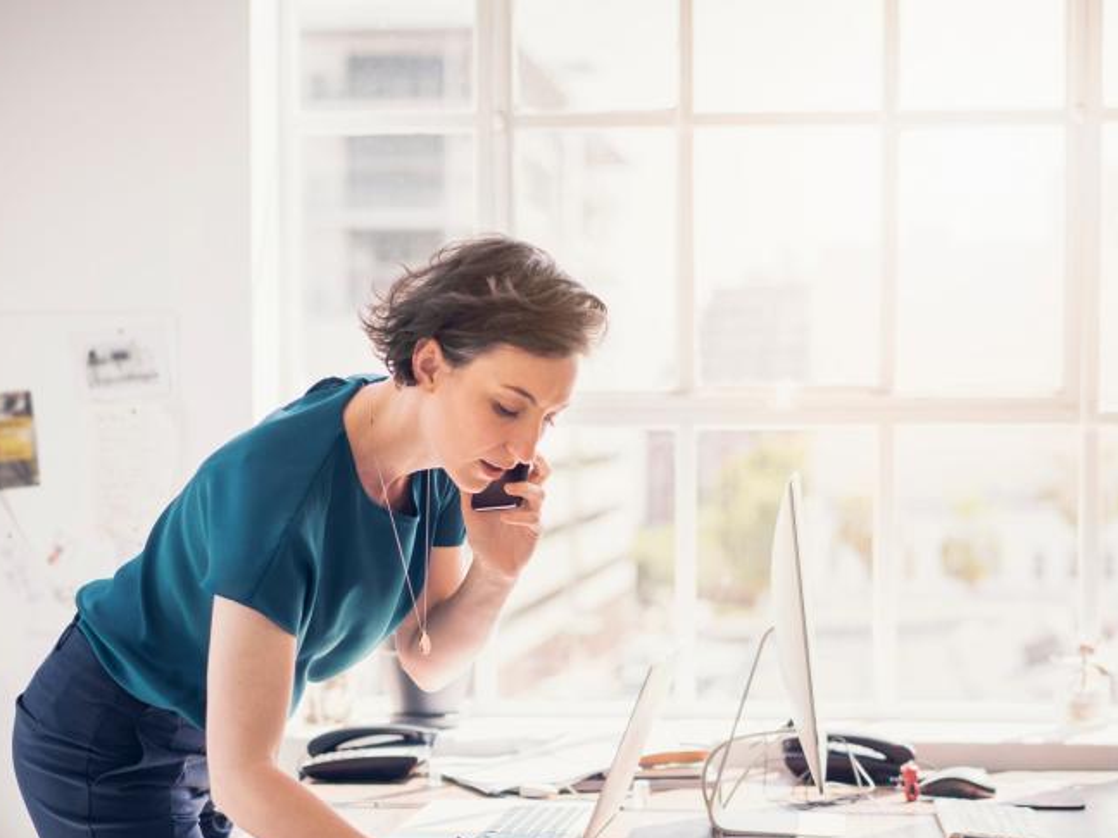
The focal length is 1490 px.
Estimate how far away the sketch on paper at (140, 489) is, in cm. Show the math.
Opposite edges: (117, 398), (126, 560)
True span across the line of sight ≈ 33.7 cm
Span in the image = sqrt((126 - 117)^2 + (560 - 398)^2) = 162 px
Depth = focal length * true span / span in the image = 1490 * 33.7 / 162 = 310.0 cm
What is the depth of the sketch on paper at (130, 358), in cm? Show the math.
Opposite edges: (78, 356), (171, 356)
True span across the line of sight ≈ 19.3 cm
Span in the image = 171 - 78 = 93 px
Depth = focal length * true span / span in the image = 1490 * 19.3 / 93 = 309.2 cm
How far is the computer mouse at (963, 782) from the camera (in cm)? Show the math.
Opposite edges: (920, 785), (996, 787)
True span across the line of sight ≈ 13.1 cm
Span in the image = sqrt((996 - 920)^2 + (787 - 785)^2) = 76 px
Depth = focal length * true span / span in the image = 1490 * 13.1 / 76 = 256.8 cm
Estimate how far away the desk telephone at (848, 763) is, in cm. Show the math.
Opposite edges: (782, 750), (915, 757)
True span across the line of sight ≈ 24.0 cm
Span in the image = sqrt((915 - 782)^2 + (757 - 750)^2) = 133 px
Depth = focal length * true span / span in the image = 1490 * 24.0 / 133 = 268.9 cm
